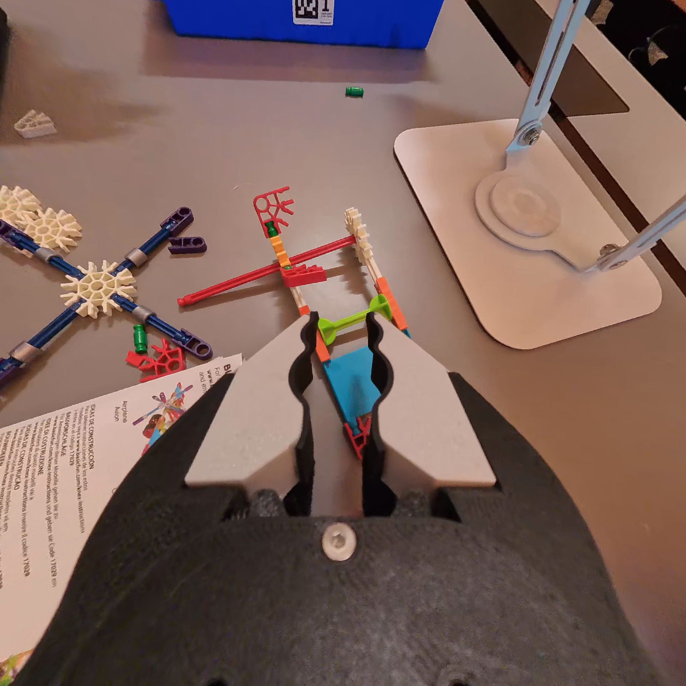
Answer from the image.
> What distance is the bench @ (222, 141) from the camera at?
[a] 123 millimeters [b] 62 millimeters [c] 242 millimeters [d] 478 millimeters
c
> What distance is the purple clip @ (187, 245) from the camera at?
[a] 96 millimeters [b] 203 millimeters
b
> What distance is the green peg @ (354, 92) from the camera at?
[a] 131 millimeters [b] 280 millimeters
b
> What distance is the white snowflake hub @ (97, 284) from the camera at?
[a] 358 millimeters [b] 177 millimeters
b
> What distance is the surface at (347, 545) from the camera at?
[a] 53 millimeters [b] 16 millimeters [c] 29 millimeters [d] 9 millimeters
a
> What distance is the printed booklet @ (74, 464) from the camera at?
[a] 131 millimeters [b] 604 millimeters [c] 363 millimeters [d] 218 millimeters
a
